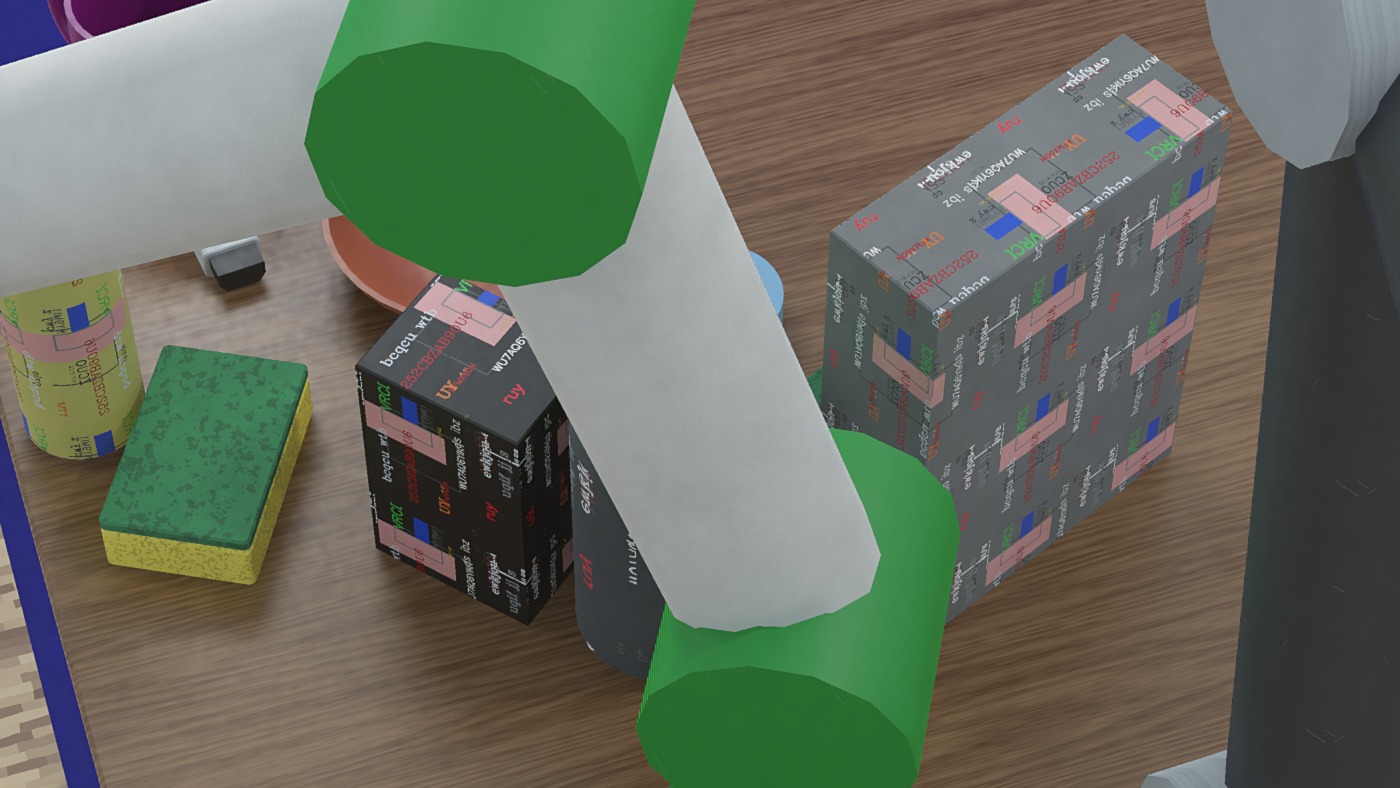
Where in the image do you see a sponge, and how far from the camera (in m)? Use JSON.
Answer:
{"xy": [207, 464], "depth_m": 1.381}

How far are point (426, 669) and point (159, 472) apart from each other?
0.141m

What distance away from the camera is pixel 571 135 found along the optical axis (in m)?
0.888

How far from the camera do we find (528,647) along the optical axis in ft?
4.458

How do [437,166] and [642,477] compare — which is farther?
[642,477]

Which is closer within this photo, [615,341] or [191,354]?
[615,341]

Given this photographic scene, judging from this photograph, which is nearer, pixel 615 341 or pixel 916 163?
pixel 615 341

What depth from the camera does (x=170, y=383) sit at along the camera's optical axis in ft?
4.622

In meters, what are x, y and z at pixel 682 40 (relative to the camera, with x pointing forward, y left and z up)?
(0.936, 0.005, 0.100)

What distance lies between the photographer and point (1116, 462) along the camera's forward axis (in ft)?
4.560

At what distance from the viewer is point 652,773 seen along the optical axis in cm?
132.0

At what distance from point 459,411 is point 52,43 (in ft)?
2.213

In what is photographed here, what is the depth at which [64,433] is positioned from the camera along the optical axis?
140.1cm

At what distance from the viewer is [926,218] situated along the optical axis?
122.8 cm

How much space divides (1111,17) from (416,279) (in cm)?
37.1

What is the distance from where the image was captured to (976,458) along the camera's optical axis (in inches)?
50.81

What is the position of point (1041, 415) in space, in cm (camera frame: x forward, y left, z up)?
(130.9, -13.5, -0.9)

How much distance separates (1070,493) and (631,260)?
1.517 feet
